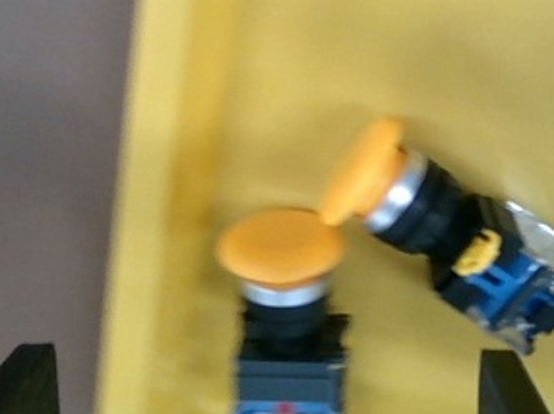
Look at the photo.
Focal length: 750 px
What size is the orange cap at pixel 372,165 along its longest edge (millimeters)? 36 mm
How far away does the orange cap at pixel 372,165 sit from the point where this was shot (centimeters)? 22.1 cm
